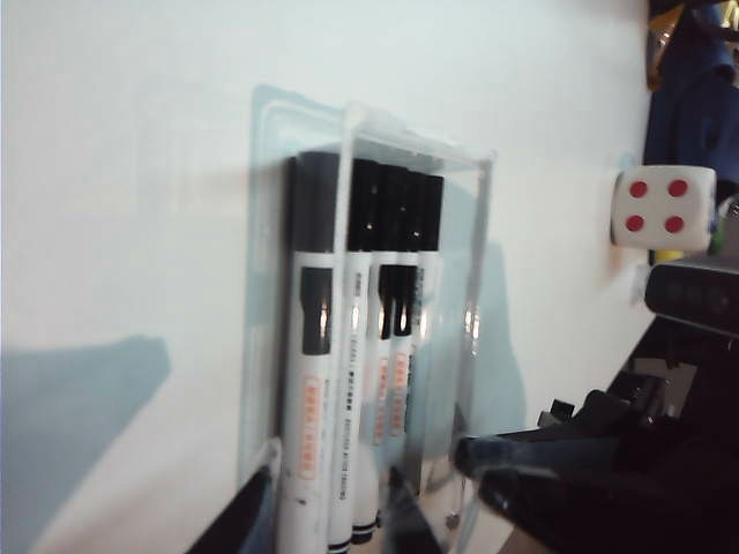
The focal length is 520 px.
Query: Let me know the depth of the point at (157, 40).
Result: 5.0 in
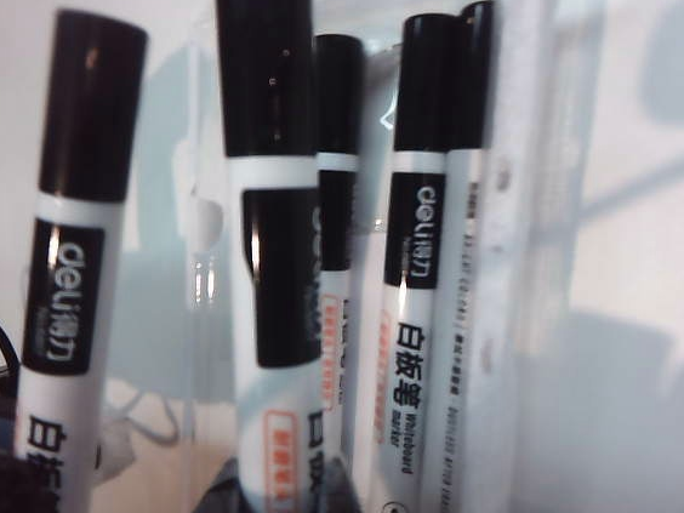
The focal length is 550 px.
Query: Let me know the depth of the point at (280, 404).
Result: 3.5 in
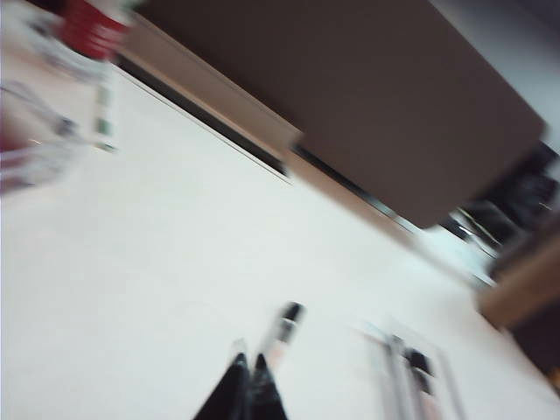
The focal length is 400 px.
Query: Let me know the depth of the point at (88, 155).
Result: 14.8 in
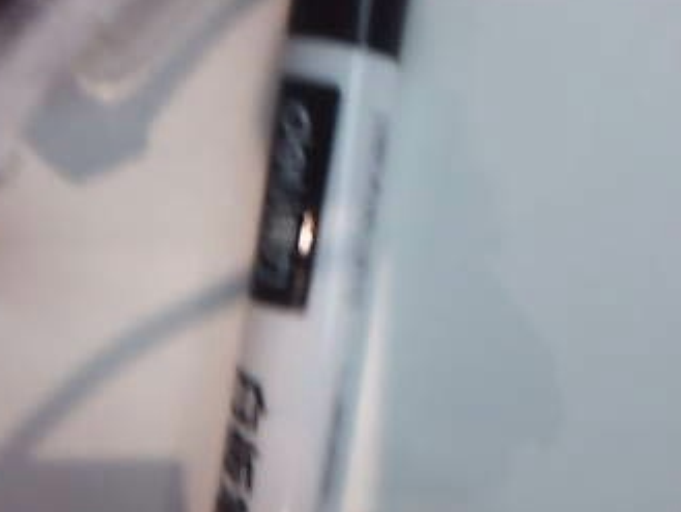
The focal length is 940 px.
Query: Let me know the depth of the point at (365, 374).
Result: 5.4 in
